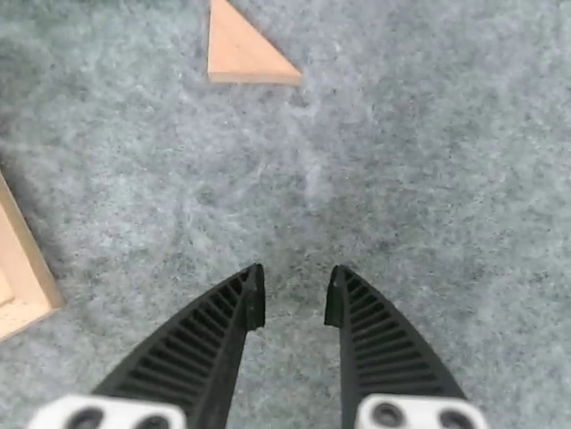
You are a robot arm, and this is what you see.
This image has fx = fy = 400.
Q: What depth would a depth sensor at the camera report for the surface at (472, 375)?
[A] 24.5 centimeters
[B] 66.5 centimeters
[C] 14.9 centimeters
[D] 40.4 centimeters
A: C
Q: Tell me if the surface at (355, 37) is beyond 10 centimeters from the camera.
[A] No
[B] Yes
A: B
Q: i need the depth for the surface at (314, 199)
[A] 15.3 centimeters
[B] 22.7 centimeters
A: A
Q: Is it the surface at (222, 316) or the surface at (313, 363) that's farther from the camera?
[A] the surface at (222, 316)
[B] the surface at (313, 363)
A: B
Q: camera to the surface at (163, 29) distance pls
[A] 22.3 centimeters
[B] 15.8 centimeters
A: B
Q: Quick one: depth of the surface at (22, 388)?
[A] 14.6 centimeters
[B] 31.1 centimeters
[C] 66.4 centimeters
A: A
